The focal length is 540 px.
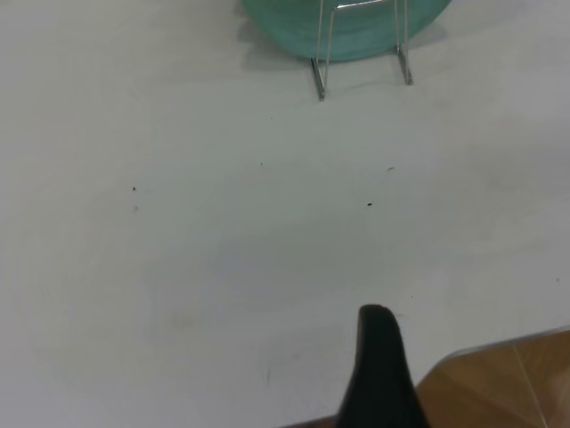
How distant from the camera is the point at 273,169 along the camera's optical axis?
495 millimetres

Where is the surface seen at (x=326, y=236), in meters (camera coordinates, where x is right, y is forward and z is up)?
(0.030, 0.462, -0.014)

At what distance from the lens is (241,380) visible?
0.42 m

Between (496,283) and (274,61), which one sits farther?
(274,61)

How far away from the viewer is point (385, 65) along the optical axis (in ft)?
1.74

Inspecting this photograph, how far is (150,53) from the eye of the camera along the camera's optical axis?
0.57 m

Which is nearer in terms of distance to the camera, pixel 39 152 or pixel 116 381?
pixel 116 381

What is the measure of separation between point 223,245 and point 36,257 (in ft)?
0.54

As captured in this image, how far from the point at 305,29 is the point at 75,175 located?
0.835 ft

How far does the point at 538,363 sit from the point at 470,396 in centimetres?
15.9

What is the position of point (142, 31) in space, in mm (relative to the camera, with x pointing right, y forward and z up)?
(-157, 582, 200)

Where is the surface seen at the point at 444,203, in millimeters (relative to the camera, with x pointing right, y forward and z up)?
(130, 463, 14)

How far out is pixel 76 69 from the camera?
0.57m

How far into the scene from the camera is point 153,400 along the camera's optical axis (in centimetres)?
42.0

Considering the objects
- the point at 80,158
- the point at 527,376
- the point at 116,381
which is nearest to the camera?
the point at 116,381

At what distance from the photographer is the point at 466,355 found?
41.8cm

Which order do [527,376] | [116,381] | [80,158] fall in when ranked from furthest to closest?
1. [527,376]
2. [80,158]
3. [116,381]

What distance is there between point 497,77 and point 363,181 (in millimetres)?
164

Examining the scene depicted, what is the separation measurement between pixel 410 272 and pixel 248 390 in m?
0.16

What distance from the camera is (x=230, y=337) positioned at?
434 millimetres

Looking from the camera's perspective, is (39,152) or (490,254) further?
(39,152)

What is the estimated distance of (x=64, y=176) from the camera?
1.690 feet

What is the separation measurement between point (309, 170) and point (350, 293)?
0.12 metres
